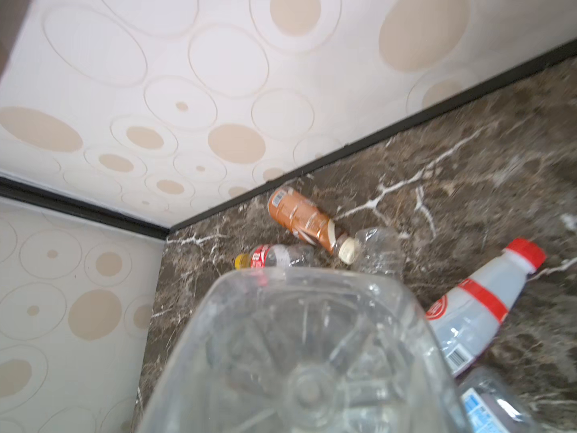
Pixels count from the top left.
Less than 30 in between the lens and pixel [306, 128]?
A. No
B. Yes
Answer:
B. Yes
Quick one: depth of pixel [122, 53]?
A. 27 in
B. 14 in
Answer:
B. 14 in
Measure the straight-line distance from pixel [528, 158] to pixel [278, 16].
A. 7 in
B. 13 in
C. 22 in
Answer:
B. 13 in
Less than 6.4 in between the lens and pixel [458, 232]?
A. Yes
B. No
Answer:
B. No
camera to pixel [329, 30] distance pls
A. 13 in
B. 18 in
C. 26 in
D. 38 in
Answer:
A. 13 in
